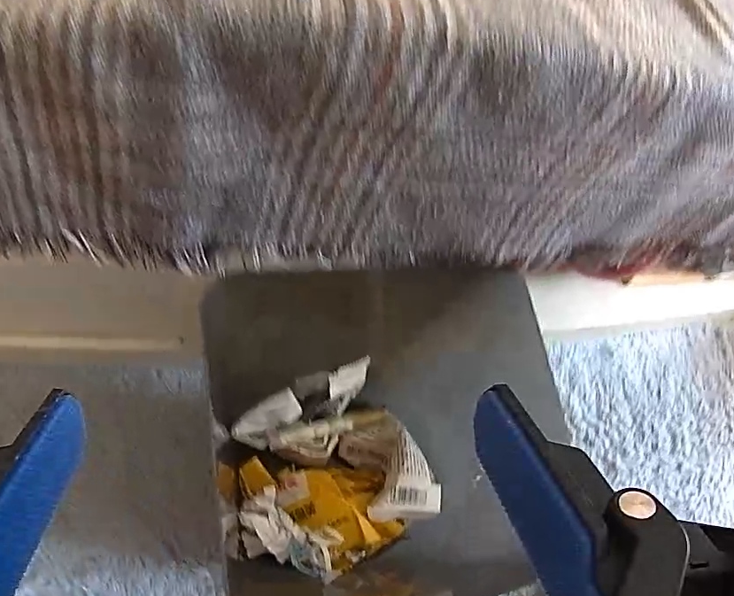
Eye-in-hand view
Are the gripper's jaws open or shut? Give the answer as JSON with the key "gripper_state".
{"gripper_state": "open"}
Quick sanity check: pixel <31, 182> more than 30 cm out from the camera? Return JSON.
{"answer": false}
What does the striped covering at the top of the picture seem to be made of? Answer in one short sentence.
It seems to be made of woven fabric.
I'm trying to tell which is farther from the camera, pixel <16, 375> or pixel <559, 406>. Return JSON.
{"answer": "pixel <16, 375>"}
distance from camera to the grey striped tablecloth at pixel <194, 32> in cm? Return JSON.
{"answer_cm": 15.6}
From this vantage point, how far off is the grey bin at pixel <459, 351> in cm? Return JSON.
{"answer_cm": 29.9}
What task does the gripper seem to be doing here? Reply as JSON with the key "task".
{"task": "putting rubbish into a bin or taking it out"}
